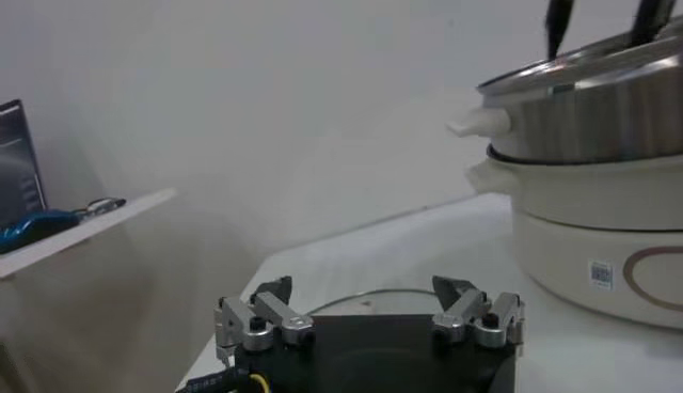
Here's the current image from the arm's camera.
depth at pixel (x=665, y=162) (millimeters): 227
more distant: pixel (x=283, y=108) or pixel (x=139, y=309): pixel (x=139, y=309)
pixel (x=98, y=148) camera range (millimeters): 759
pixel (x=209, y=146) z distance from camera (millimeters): 734
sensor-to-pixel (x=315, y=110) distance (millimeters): 694
